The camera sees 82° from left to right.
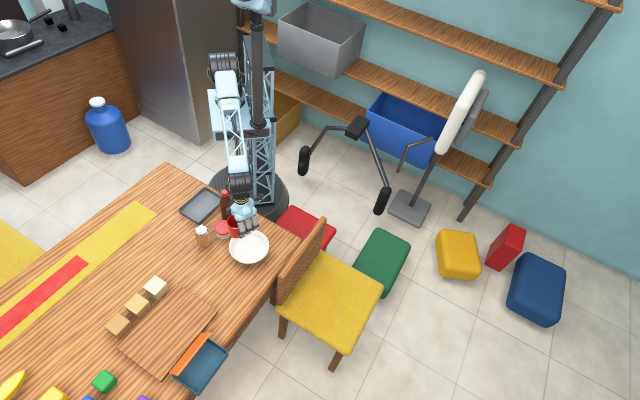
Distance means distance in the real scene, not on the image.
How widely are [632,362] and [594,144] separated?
4.880 feet

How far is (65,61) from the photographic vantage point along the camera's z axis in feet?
8.451

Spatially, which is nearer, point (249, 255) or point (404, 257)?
point (249, 255)

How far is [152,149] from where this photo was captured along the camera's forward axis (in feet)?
10.338

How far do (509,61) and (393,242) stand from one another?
4.398 ft

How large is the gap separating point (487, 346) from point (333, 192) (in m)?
1.576

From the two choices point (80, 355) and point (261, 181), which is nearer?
point (80, 355)

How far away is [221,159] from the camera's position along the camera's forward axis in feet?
10.416

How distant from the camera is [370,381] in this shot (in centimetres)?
219.8

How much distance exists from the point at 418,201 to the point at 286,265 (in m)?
1.716

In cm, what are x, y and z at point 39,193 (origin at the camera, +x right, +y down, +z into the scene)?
(-208.9, -4.8, 274.0)

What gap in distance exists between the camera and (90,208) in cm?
271.2

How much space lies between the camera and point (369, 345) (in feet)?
7.648

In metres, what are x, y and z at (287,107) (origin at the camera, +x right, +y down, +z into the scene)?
(-0.315, -0.896, 3.565)

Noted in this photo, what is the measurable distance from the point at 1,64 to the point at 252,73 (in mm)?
1852

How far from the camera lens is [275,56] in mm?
3278

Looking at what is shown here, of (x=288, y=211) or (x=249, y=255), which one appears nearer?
(x=249, y=255)

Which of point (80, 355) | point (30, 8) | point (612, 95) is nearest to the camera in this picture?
point (80, 355)

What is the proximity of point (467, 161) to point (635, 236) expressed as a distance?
1.296 meters

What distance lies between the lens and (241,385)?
6.896 feet

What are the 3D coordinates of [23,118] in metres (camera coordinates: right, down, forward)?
(-2.021, -0.555, 2.507)

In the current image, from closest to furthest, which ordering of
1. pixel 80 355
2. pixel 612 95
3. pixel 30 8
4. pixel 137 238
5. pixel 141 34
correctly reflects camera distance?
1. pixel 80 355
2. pixel 137 238
3. pixel 612 95
4. pixel 141 34
5. pixel 30 8

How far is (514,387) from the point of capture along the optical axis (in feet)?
7.470
